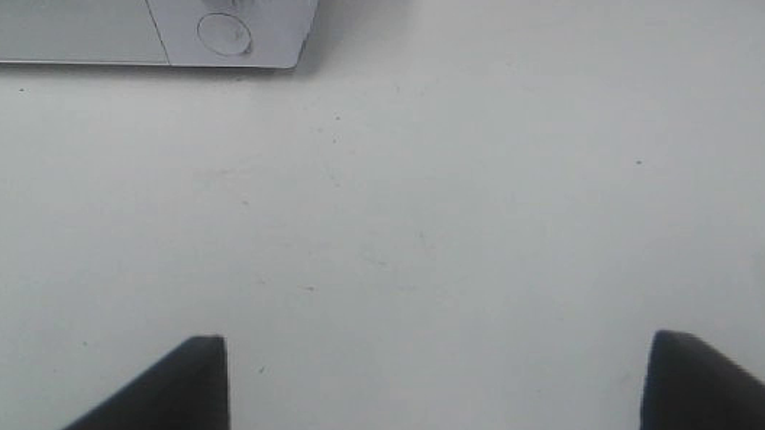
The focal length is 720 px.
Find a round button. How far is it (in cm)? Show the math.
Position in the image: (225, 34)
Edges: (199, 34), (249, 34)
Apparent size = 249 - 199 = 50 px
True size ≈ 3.5 cm
Distance = focal length · true size / apparent size = 720 · 3.5 / 50 = 50.4 cm
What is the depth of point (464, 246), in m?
0.439
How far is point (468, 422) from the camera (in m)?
0.367
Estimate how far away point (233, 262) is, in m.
0.434
